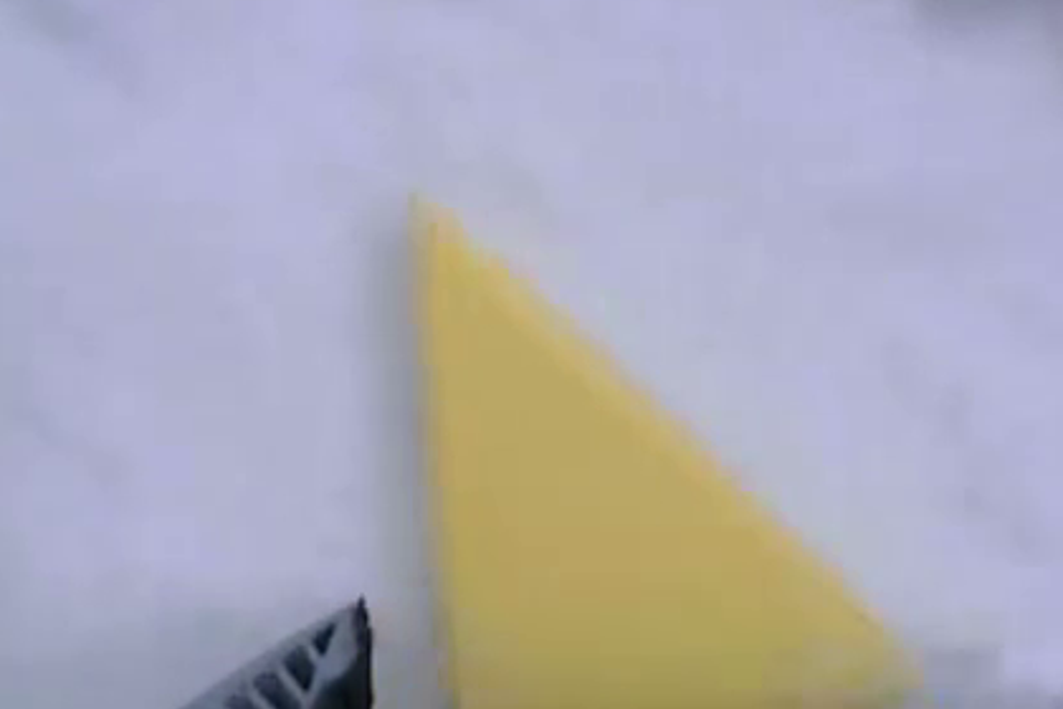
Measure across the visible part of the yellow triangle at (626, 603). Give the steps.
Physical size ≈ 4.3 cm
Edges: (445, 615), (844, 589)
Size in pixels = √((844 - 445)² + (615 - 589)²) = 400 px
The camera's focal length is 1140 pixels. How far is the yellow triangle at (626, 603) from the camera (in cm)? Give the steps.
Distance = focal length · physical size / size in pixels = 1140 · 4.3 / 400 = 12.3 cm
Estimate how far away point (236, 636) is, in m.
0.132
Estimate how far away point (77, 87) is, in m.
0.110
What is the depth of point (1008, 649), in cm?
12.5
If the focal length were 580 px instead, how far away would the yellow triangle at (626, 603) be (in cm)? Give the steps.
Distance = focal length · physical size / size in pixels = 580 · 4.3 / 400 = 6.2 cm
